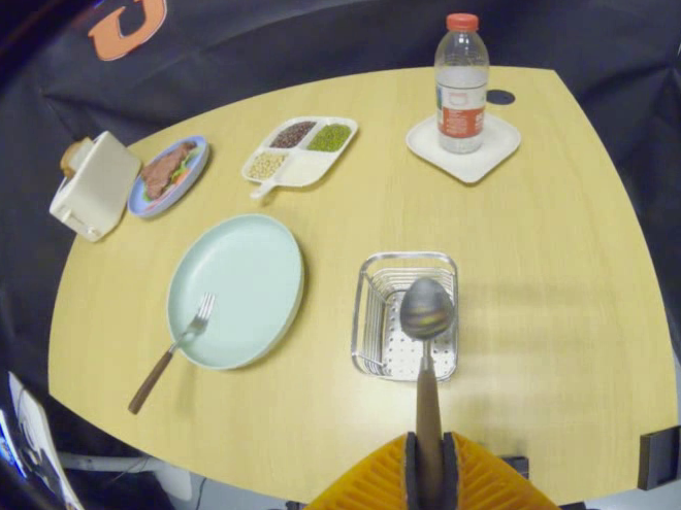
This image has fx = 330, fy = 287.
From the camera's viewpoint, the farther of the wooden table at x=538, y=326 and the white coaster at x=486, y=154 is the white coaster.
